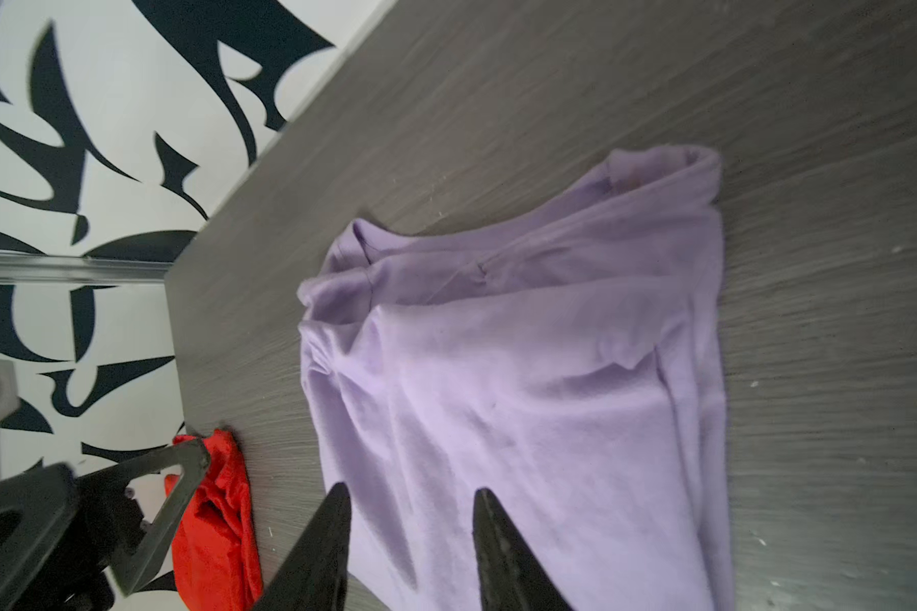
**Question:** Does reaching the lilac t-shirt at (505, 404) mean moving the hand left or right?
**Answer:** right

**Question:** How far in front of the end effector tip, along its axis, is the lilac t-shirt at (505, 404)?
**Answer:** 5.5 centimeters

